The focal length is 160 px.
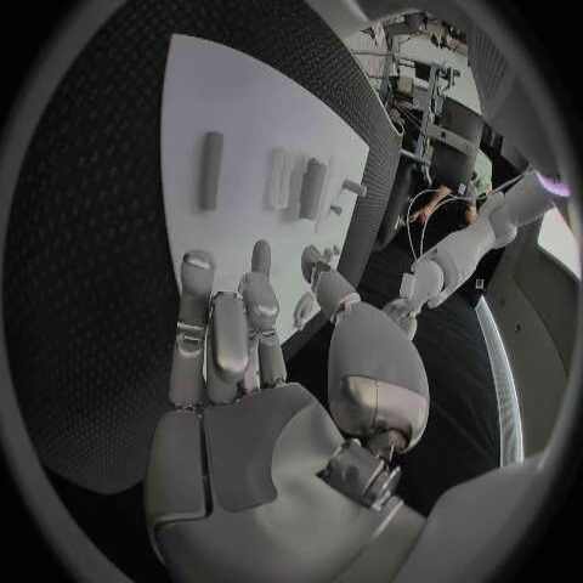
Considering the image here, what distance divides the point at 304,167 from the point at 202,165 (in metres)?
0.131

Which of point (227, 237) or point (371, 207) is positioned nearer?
point (227, 237)

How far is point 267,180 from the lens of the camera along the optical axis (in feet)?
0.535

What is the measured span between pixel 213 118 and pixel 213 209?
0.063 metres

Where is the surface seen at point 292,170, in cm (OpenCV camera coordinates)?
(0.6, -11.1, 17.1)

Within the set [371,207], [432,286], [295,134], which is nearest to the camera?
[295,134]

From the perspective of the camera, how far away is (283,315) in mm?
326

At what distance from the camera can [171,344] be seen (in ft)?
0.533

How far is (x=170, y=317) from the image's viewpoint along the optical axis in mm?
149

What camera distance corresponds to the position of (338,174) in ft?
0.801

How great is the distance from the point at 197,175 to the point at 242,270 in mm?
104

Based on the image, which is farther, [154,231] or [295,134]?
[295,134]

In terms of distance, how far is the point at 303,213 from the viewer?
0.656 feet

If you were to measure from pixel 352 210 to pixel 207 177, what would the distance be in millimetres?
355

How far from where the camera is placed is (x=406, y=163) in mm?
972

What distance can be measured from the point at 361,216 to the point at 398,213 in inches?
49.11

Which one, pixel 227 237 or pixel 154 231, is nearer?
pixel 154 231

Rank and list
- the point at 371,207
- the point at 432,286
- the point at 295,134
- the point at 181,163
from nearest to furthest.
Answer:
the point at 181,163
the point at 295,134
the point at 432,286
the point at 371,207

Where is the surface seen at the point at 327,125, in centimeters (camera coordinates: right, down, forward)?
(5.7, -18.6, 18.2)

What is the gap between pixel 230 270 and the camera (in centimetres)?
18.1

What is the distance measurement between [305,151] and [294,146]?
2.1 centimetres

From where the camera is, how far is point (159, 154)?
84mm

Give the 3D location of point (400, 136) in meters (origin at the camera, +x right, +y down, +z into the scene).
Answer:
(0.414, -0.449, 0.408)
